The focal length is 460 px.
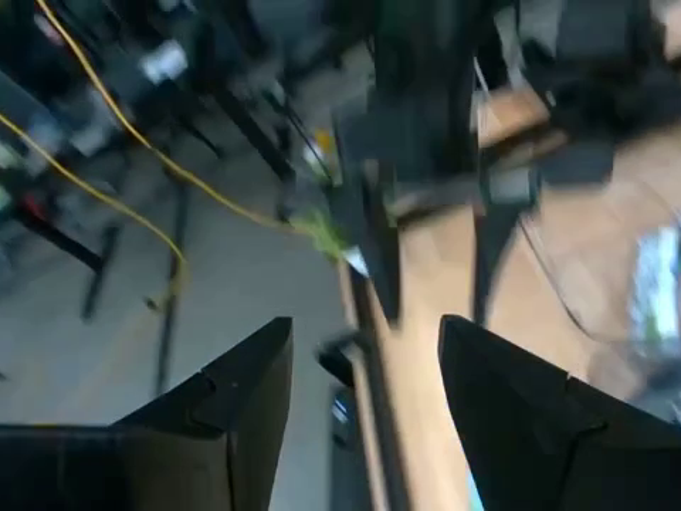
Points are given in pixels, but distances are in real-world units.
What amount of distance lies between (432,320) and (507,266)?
10.8cm

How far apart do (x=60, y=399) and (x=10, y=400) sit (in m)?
0.51

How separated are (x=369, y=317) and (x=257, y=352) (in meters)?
0.52

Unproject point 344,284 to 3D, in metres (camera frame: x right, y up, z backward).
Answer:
(0.004, -0.041, -0.645)

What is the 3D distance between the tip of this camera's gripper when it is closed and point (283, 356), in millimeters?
20

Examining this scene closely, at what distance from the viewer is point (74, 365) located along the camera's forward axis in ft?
8.21

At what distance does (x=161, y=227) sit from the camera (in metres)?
2.94

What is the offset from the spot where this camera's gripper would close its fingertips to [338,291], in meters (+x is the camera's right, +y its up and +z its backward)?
(-0.015, -0.128, -1.775)

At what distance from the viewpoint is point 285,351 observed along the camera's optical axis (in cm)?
9.8

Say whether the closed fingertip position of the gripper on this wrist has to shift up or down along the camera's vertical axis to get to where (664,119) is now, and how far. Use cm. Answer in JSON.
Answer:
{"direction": "up", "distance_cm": 17.8}

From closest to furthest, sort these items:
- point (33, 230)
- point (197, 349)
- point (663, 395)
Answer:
1. point (663, 395)
2. point (197, 349)
3. point (33, 230)

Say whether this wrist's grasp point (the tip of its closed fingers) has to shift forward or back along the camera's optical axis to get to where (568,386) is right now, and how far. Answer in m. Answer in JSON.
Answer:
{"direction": "back", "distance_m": 0.038}

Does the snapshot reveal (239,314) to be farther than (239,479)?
Yes

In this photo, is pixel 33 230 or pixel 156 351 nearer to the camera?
pixel 156 351

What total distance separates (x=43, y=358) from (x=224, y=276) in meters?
1.42

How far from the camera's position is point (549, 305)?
0.50 metres

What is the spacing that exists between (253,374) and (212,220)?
2712 mm

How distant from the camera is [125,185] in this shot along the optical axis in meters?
3.63

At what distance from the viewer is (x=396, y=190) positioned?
0.29m

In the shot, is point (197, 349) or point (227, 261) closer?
point (197, 349)

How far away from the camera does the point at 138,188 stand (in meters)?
3.47

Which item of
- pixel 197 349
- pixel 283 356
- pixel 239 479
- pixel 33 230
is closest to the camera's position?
pixel 239 479

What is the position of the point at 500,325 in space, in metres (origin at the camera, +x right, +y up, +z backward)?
(0.175, -0.077, -0.517)

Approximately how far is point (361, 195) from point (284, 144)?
2614mm

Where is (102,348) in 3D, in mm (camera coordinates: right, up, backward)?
(-1327, -518, -2467)

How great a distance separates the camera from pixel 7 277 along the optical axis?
3720 millimetres

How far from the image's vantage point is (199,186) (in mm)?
3002
